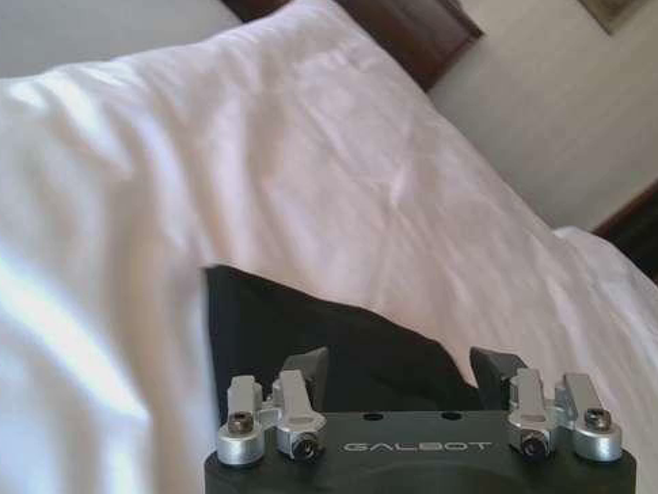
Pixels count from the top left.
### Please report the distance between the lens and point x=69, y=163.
Point x=69, y=163 sits about 30.8 centimeters away.

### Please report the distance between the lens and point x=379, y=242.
Point x=379, y=242 sits about 51.4 centimeters away.

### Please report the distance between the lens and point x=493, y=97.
Point x=493, y=97 sits about 335.2 centimeters away.

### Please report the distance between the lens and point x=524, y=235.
Point x=524, y=235 sits about 110.9 centimeters away.

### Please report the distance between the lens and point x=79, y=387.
Point x=79, y=387 sits about 23.0 centimeters away.

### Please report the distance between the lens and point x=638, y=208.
Point x=638, y=208 sits about 340.1 centimeters away.

